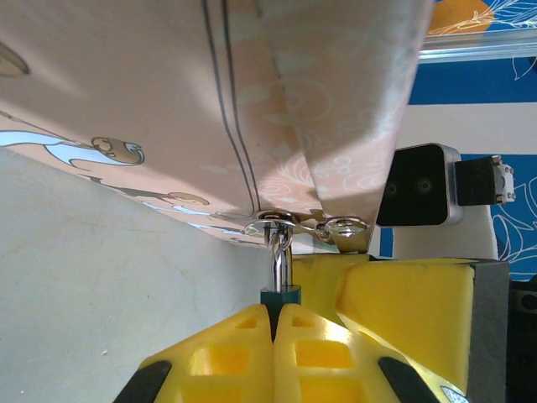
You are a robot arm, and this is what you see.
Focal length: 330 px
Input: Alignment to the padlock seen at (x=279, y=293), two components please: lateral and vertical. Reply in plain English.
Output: Needs 0.2 centimeters right and 0.7 centimeters up to point at the padlock seen at (x=279, y=293).
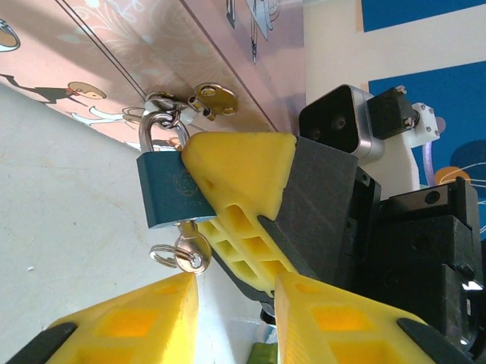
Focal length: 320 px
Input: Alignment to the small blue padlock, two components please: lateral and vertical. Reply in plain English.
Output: Needs 2.3 centimeters left and 1.8 centimeters up to point at the small blue padlock.
